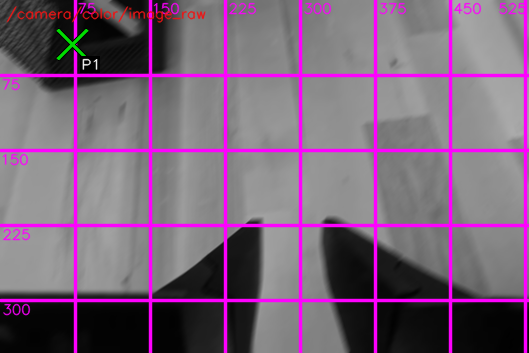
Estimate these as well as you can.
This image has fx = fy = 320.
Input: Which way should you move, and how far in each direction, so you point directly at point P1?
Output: 15.5 cm left, 7.0 cm up
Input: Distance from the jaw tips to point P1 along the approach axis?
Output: 15.8 cm
